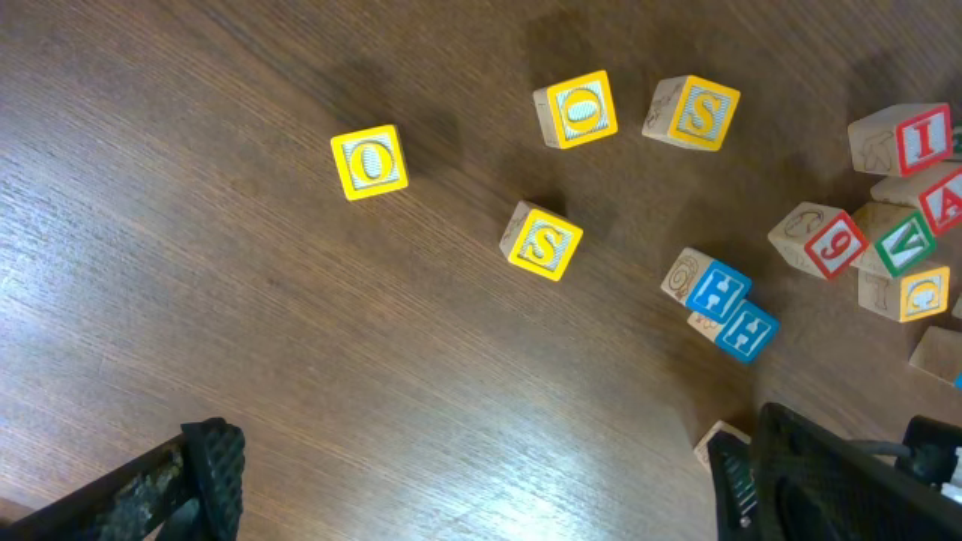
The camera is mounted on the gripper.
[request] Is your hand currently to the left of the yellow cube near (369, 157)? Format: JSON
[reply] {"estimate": false}
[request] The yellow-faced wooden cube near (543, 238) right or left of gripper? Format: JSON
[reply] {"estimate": "right"}
